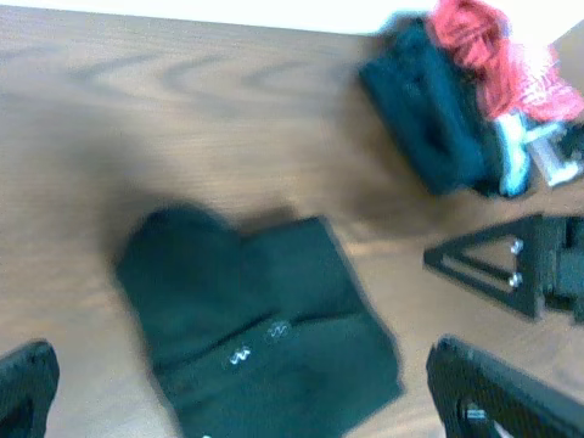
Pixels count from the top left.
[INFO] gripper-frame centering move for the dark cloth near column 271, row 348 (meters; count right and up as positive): [0.02, -0.16]
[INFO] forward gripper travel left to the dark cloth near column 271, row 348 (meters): 0.17
